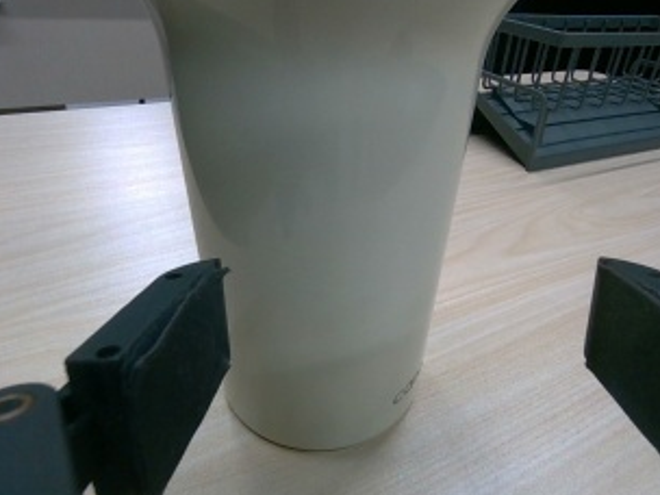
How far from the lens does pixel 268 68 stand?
9.7 centimetres

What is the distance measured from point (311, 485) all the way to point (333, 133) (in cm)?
12.0

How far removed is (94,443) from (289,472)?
0.110 metres

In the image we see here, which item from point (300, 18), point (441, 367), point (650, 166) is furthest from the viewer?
point (650, 166)

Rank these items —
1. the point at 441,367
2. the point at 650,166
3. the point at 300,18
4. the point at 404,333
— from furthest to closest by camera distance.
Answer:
1. the point at 650,166
2. the point at 441,367
3. the point at 404,333
4. the point at 300,18

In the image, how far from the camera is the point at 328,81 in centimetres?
9.7

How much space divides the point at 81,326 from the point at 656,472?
24.5 centimetres

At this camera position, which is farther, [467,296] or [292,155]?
[467,296]

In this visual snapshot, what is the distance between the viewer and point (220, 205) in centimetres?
12.3

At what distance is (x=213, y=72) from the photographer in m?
0.104

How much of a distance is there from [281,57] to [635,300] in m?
0.081

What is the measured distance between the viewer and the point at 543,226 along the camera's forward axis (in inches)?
12.14

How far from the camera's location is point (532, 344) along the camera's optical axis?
0.216 metres

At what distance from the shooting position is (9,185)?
35.0 cm

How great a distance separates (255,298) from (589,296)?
0.642 feet

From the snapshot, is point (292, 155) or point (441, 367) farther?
point (441, 367)

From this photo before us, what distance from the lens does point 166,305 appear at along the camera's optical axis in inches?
3.13

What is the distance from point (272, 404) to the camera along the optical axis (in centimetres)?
16.0

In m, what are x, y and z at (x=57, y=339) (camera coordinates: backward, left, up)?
(-0.219, 0.120, -0.041)

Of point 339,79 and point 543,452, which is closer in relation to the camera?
point 339,79

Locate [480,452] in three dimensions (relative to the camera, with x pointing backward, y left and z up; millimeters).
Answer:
(-169, -56, -76)

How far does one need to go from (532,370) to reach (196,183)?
0.163 metres

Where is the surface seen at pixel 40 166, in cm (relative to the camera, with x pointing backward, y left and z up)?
(-37.8, 22.0, 6.2)
